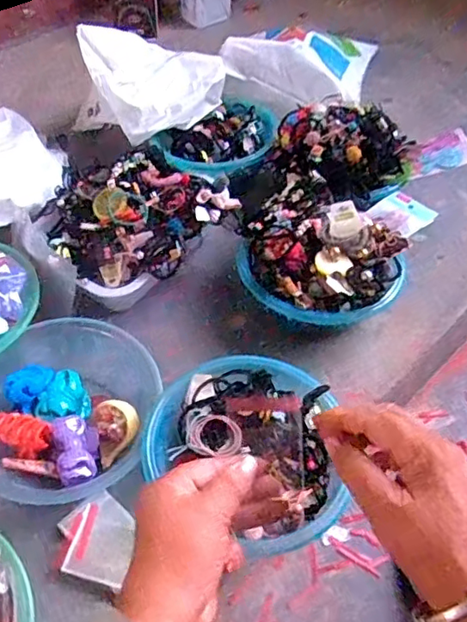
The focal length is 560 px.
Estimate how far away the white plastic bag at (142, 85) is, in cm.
100.2
